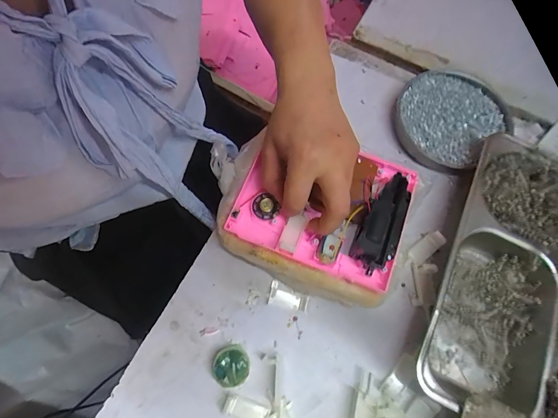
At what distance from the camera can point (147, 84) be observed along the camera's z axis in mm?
235

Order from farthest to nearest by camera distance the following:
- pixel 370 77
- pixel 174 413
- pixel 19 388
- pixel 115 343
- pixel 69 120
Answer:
pixel 115 343, pixel 19 388, pixel 370 77, pixel 174 413, pixel 69 120

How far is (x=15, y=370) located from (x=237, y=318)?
0.654 m

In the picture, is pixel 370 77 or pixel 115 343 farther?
pixel 115 343

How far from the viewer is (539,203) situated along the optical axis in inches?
12.23

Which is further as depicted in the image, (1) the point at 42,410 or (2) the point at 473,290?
(1) the point at 42,410

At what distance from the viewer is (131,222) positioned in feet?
1.284

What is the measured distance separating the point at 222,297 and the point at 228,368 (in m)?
0.066

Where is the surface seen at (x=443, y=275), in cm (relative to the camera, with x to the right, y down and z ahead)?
(16.4, 6.7, 30.6)

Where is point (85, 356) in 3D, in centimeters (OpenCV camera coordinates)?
(-48.1, 36.7, 76.3)

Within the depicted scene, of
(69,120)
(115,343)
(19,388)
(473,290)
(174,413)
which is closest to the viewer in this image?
(69,120)

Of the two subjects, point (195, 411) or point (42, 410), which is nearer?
point (195, 411)

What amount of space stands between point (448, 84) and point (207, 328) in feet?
1.319

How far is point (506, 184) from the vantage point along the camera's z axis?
0.325 m

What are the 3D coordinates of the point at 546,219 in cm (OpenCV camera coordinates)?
(26.0, 1.1, 29.7)

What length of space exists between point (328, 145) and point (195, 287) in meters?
0.193

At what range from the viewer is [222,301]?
311 millimetres

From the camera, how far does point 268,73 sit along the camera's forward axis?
71.1 cm

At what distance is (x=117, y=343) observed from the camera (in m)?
0.806

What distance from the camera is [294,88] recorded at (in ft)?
0.869

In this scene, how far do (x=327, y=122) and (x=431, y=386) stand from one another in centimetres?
23.9

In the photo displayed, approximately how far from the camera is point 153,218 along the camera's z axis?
39.4 centimetres

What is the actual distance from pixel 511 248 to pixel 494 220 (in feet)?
0.107
